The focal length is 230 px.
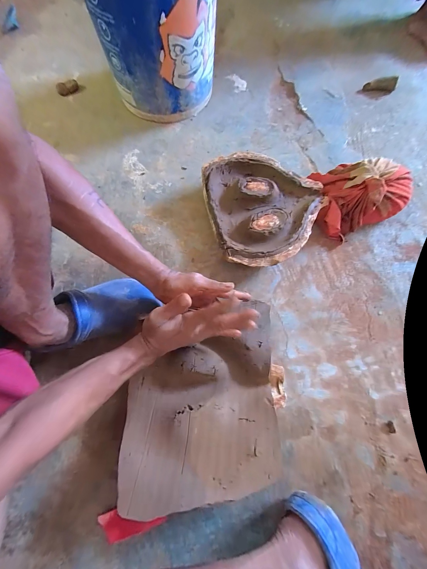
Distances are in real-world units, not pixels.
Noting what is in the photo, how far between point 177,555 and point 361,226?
2.407ft

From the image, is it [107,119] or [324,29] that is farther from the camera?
[324,29]

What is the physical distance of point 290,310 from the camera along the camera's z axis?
48.8cm

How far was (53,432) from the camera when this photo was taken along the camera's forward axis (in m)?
0.28

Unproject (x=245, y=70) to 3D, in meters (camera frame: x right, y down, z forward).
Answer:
(0.094, -0.628, 0.659)

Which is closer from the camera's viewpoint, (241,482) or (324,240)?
(241,482)

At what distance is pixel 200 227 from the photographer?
53.8 cm

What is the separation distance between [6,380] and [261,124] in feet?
2.59

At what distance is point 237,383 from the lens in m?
0.41

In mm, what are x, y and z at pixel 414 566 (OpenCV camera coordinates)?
(329, 462, 369)

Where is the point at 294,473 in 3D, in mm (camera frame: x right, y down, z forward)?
(147, 341, 406)

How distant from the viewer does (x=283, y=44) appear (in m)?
0.71

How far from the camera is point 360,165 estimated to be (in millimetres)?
494

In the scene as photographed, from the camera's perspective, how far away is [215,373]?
0.40 m

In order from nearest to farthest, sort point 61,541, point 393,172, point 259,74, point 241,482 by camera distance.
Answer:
point 241,482
point 61,541
point 393,172
point 259,74

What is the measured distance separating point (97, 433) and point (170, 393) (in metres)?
0.16

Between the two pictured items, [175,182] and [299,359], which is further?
[175,182]

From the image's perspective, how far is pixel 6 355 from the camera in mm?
346

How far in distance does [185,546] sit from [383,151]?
37.73 inches

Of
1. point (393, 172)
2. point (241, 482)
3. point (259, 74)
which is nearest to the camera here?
point (241, 482)

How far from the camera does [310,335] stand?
47.5cm

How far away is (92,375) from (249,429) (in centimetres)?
26.0

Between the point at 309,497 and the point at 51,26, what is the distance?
1468mm
